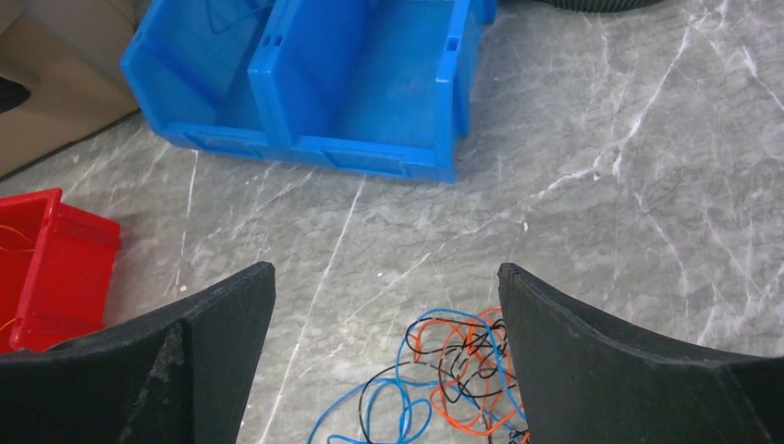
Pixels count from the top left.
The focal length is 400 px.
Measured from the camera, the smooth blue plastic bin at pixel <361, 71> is 429 millimeters away.
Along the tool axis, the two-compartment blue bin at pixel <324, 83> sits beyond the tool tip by 265 millimeters.
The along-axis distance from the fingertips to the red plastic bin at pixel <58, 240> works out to 138 millimeters.
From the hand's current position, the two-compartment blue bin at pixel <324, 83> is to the left.
